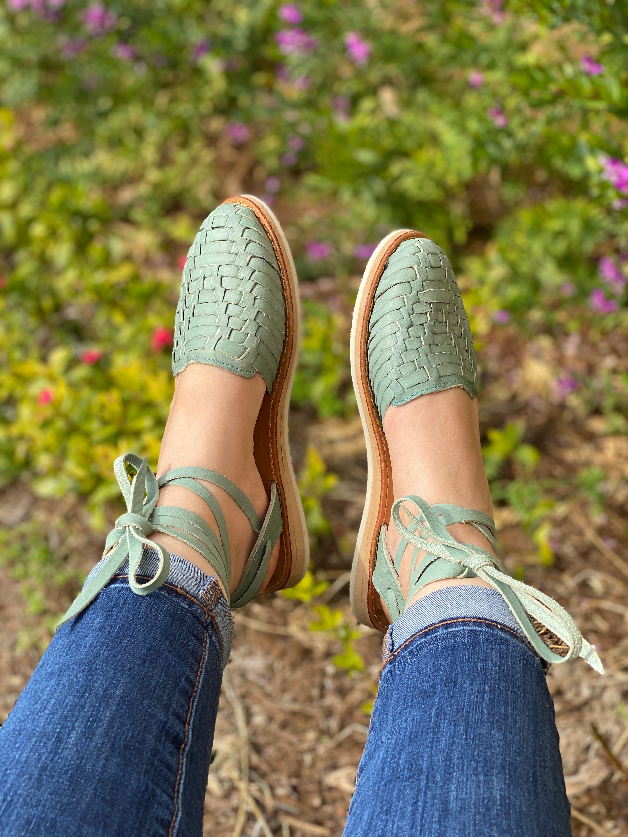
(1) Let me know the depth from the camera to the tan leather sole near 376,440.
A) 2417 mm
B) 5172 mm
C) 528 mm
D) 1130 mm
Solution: C) 528 mm
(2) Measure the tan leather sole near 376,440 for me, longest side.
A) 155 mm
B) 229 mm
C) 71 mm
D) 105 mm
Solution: B) 229 mm
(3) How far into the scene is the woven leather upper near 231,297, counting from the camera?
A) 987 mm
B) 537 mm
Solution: B) 537 mm
